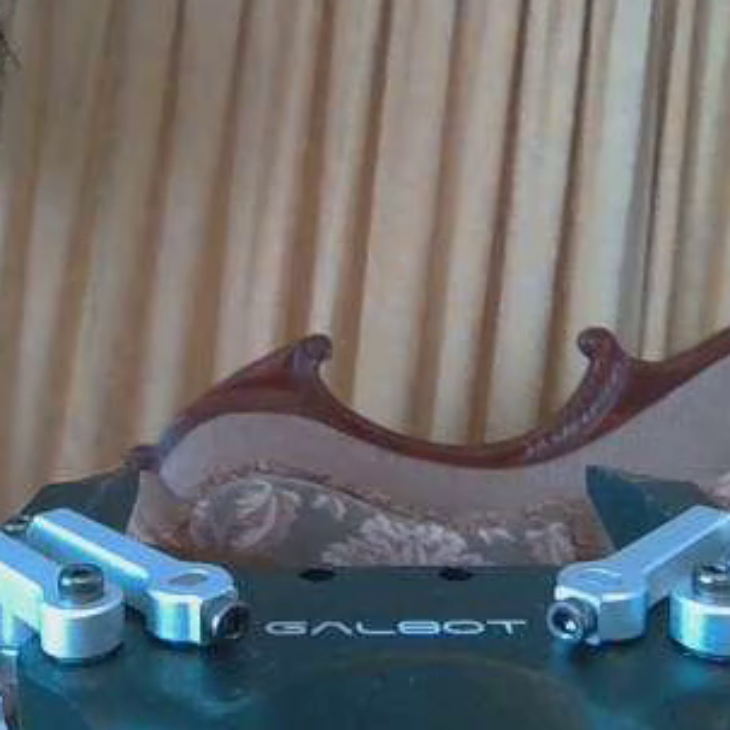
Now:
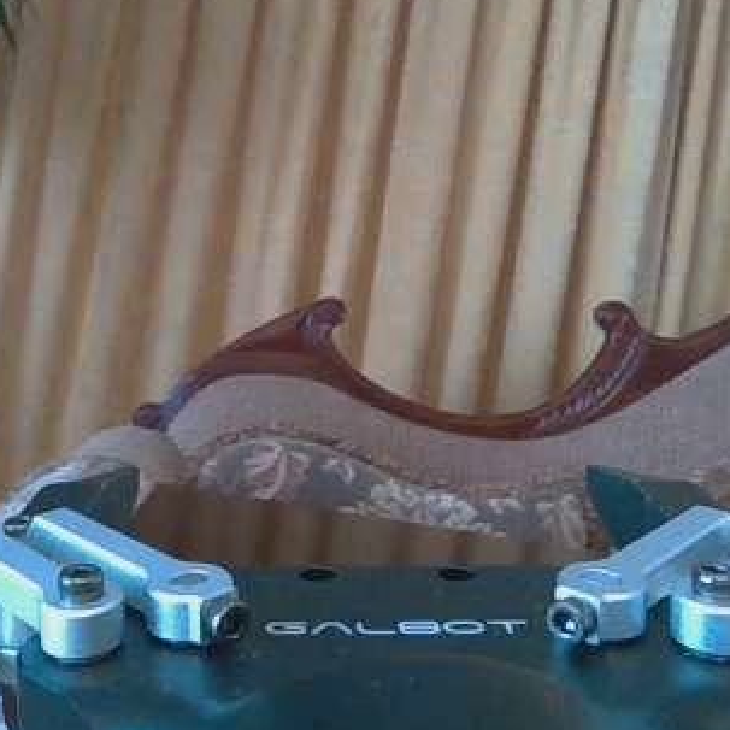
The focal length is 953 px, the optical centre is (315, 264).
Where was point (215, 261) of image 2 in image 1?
[204, 299]
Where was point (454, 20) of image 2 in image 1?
[430, 54]
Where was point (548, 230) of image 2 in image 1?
[531, 257]
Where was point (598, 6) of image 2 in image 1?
[571, 35]
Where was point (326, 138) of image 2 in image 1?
[309, 174]
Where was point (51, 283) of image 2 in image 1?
[42, 326]
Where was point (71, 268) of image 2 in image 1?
[61, 311]
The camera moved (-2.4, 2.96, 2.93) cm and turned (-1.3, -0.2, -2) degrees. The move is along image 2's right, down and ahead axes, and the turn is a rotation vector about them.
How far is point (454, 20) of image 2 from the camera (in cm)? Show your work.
Same point in image 1: (430, 54)
Lens distortion: small
Without the rotation = (430, 54) rotated by (1.3, 0.2, 2) degrees = (442, 35)
Disparity in y = 35 - 20 = 15 px
Pixels from centre = 35 - 264 = -229 px
Depth = (focal length * move down - pixels from centre * move ahead) / disparity = (953 * 2.96 - (-229) * 2.93) / 15 = (2820.88 - (-670.97)) / 15 = 3491.85 / 15 = 232.8 cm
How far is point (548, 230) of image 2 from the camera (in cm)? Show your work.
Same point in image 1: (531, 257)
Lens distortion: small
Without the rotation = (531, 257) rotated by (1.3, 0.2, 2) degrees = (535, 243)
Disparity in x = 535 - 548 = -13 px
Pixels from centre = 535 - 315 = 220 px
Depth = (focal length * move right - pixels from centre * move ahead) / disparity = (953 * (-2.4) - 220 * 2.93) / (-13) = (-2287.2 - 644.6) / (-13) = -2931.8 / (-13) = 225.5 cm
